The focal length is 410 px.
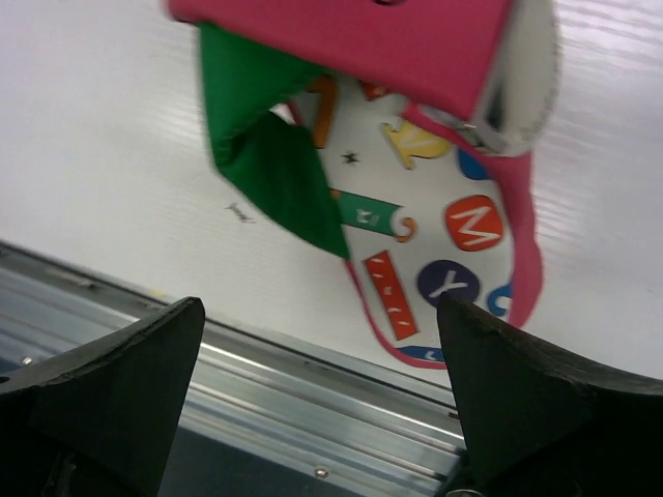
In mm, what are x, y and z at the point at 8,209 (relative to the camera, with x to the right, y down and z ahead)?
(-205, -26, 256)

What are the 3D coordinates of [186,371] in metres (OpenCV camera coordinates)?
(-0.048, 0.039, 0.133)

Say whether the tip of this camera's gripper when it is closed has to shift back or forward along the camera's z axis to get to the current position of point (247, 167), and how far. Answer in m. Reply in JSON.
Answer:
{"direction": "back", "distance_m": 0.028}

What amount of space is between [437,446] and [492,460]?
0.600ft

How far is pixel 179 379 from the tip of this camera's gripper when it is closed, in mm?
52

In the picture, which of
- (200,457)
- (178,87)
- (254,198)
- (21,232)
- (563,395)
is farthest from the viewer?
(200,457)

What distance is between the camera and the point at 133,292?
264 millimetres

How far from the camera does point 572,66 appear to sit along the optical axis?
0.527 ft

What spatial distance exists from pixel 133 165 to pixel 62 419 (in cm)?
17.9

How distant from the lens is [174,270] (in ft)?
0.813

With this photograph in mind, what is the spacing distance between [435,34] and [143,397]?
0.113m

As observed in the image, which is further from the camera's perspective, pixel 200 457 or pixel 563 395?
pixel 200 457

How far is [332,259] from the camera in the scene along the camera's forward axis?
0.222 metres

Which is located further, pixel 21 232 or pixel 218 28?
pixel 21 232

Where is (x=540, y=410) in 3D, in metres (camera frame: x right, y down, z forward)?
(0.039, 0.030, 0.076)

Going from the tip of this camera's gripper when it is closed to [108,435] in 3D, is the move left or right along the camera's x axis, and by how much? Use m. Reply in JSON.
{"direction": "left", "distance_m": 0.043}

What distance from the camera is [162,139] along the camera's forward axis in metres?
0.212

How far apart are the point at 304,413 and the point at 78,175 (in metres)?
0.203

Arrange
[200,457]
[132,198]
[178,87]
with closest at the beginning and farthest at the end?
[178,87] < [132,198] < [200,457]

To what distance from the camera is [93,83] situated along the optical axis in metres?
0.207

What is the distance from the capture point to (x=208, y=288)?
24.8 centimetres

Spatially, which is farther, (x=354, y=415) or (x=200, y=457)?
(x=200, y=457)

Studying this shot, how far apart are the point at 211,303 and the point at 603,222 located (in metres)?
0.214

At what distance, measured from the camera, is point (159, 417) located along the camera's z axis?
0.364 feet

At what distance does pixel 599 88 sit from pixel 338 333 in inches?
6.83

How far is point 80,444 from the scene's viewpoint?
78 millimetres

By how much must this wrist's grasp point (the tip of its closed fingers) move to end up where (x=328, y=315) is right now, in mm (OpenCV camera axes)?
(3, 18, 88)
